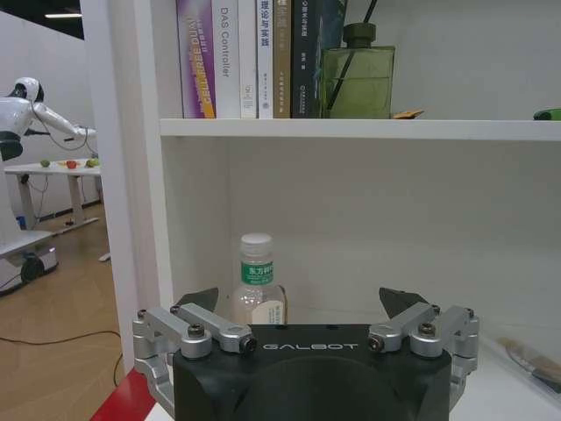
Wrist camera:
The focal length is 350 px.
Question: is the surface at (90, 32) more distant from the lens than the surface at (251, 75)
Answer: Yes

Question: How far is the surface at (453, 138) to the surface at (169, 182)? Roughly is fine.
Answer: Close to 0.31 m.

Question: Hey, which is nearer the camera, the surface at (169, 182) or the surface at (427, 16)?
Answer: The surface at (169, 182), by the look of it.

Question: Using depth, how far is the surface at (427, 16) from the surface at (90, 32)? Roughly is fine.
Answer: That's roughly 0.56 m.

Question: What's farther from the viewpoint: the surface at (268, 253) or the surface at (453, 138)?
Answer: The surface at (268, 253) lies farther out.

